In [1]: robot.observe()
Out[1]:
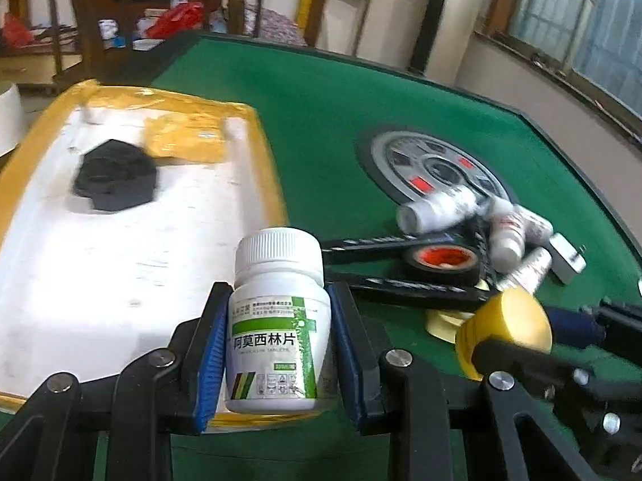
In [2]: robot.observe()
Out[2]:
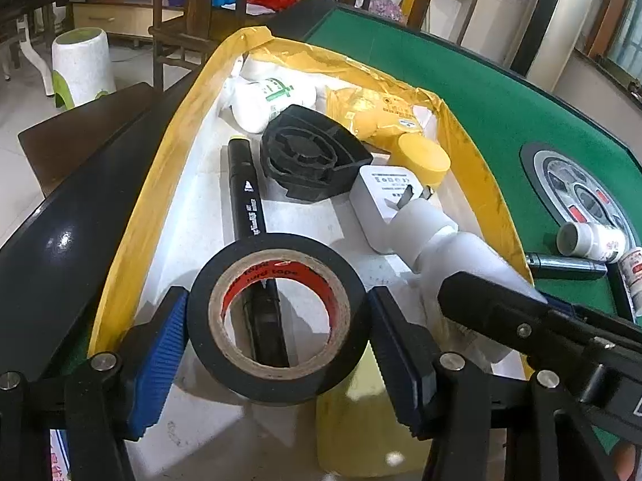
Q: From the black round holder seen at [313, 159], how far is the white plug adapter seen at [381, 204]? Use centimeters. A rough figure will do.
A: approx. 4 cm
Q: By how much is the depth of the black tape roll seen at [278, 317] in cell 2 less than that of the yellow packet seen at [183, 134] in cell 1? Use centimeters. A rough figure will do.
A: 16 cm
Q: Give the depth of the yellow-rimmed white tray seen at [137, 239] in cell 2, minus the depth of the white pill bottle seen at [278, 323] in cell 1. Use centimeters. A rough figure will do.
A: 3 cm
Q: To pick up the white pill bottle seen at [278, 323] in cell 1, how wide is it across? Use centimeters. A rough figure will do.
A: approx. 3 cm
